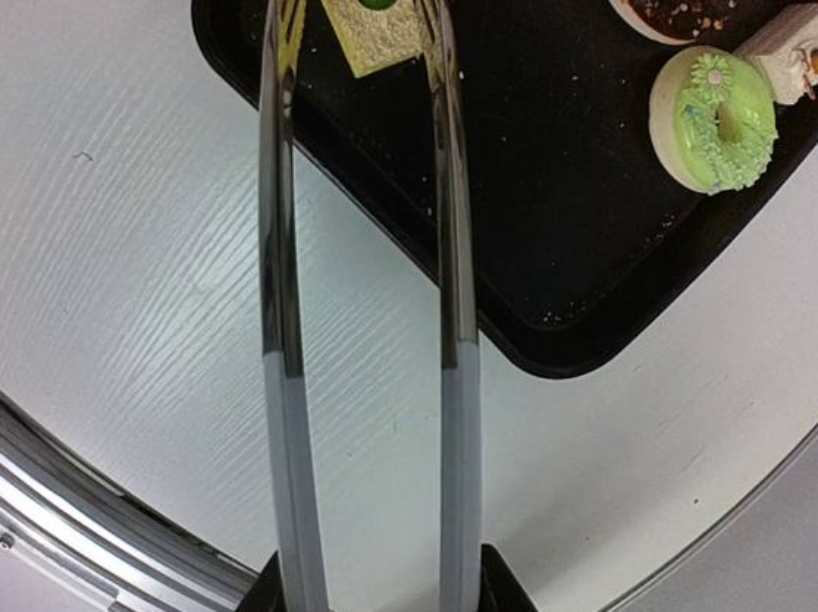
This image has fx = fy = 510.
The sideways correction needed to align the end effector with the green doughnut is 0.140 m to the right.
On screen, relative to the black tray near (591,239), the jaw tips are lower.
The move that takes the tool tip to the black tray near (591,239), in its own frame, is 0.097 m to the right, 0.021 m up and 0.152 m forward.
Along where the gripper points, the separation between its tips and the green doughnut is 0.128 m.
